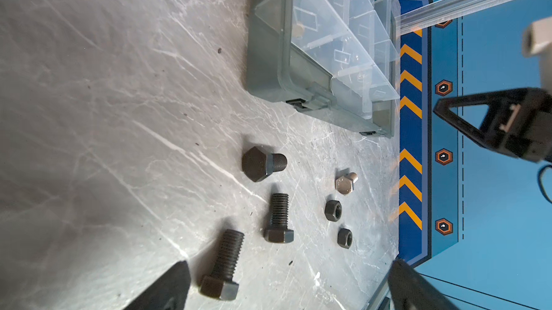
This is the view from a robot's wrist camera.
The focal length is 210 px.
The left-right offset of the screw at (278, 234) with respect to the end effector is 0.3 inches to the left.
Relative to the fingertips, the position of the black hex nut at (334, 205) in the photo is higher.
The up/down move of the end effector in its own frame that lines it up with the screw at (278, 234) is 2.0 inches down.
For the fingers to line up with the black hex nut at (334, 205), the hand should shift 2.4 inches to the right.
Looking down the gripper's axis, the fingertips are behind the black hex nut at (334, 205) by 6.1 inches.
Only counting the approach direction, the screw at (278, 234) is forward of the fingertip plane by 2.8 inches.
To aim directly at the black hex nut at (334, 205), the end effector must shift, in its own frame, down.
